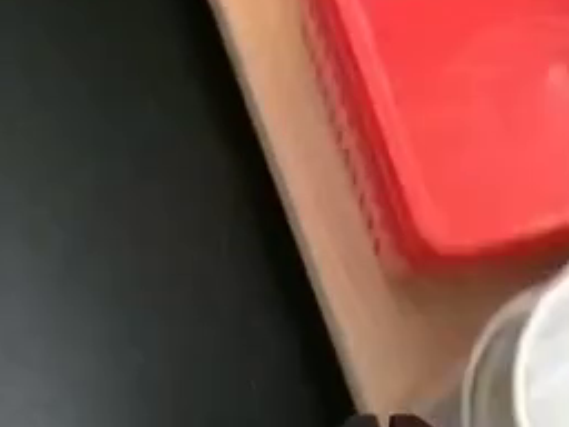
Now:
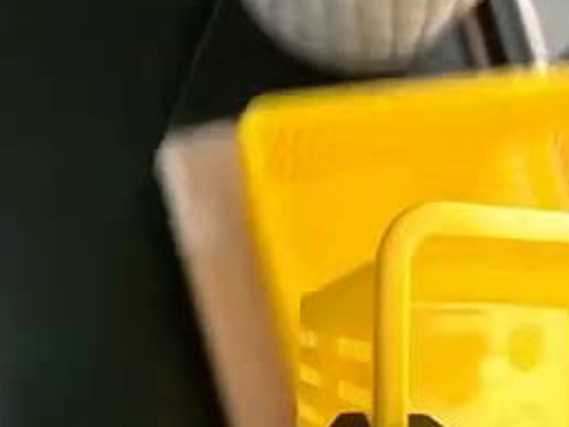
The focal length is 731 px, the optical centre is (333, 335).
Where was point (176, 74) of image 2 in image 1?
out of view
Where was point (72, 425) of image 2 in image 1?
[40, 55]
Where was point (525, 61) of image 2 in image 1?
out of view
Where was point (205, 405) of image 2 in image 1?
[200, 42]
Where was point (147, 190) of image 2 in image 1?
out of view
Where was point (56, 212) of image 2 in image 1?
out of view
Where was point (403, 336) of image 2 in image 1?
moved
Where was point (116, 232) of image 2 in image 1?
out of view
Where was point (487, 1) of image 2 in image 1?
out of view
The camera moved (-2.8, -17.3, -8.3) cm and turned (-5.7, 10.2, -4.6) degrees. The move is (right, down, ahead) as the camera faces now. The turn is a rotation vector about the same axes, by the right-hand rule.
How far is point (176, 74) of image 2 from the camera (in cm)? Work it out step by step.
Match in image 1: out of view, so can't triangulate
Depth: about 34.3 cm
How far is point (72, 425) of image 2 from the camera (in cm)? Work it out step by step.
Match in image 1: (40, 55)
Lens distortion: small
With the camera's turn undone = (40, 55) rotated by (5.7, -10.2, 4.6) degrees = (-113, -96)
Shift in y = -96 - 425 = -521 px
Pixels from centre = -96 - 335 = -431 px
Depth = (focal length * move down - pixels from centre * move ahead) / shift = (731 * (-17.3) - (-431) * (-8.3)) / (-521) = (-12646.3 - 3577.3) / (-521) = -16223.6 / (-521) = 31.1 cm
